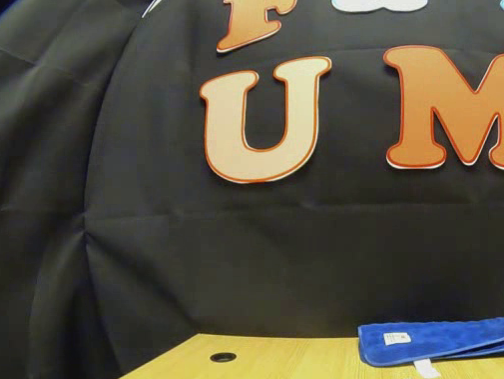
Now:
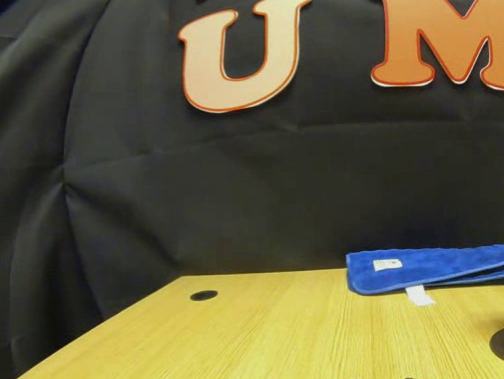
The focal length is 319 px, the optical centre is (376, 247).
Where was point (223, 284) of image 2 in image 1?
[241, 347]
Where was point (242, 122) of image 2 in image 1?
[262, 194]
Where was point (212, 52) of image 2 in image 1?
[233, 116]
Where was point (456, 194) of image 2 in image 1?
[463, 270]
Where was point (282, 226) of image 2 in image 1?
[299, 295]
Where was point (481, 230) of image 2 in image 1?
[485, 304]
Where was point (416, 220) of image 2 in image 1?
[425, 294]
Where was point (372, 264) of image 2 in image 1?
[383, 337]
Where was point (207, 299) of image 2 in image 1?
[226, 361]
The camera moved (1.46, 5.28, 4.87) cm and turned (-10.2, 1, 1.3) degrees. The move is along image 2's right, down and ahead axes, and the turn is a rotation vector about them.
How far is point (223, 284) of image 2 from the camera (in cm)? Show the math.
In image 1: (241, 347)
Lens distortion: too large to triangulate
Depth ≈ 64.1 cm
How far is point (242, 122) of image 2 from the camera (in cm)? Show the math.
In image 1: (262, 194)
Lens distortion: too large to triangulate
Depth ≈ 57.2 cm
